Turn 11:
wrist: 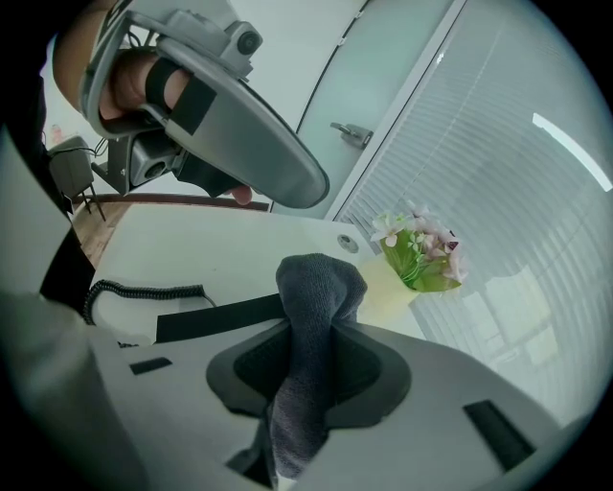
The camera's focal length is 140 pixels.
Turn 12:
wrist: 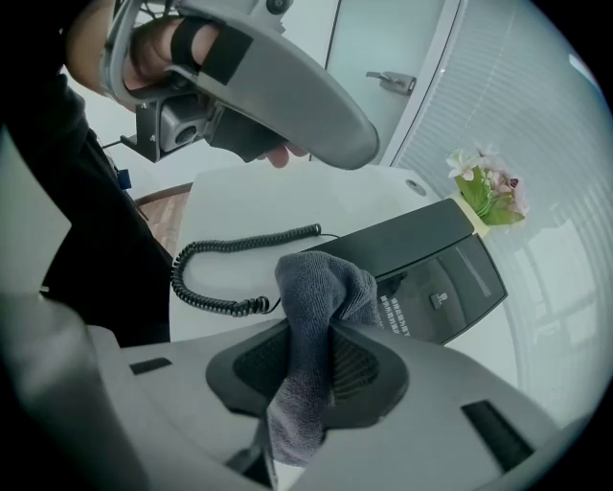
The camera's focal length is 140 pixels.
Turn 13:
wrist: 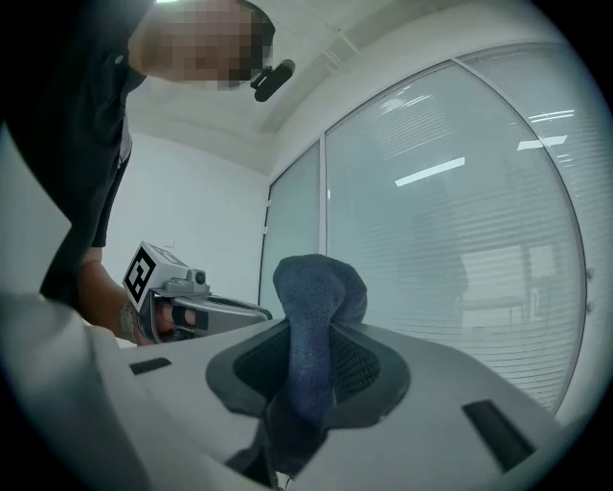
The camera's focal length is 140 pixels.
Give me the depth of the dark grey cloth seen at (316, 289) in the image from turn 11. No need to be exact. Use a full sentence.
The depth at the dark grey cloth seen at (316, 289) in the image from turn 11 is 0.10 metres.
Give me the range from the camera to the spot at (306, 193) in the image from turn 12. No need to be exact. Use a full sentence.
The range from the camera to the spot at (306, 193) in the image from turn 12 is 0.23 metres.
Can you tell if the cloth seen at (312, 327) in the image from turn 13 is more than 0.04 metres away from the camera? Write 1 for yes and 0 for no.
1
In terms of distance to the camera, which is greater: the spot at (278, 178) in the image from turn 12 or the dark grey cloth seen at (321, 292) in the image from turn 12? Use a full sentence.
In terms of distance to the camera, between the spot at (278, 178) in the image from turn 12 and the dark grey cloth seen at (321, 292) in the image from turn 12 the larger belongs to the spot at (278, 178) in the image from turn 12.
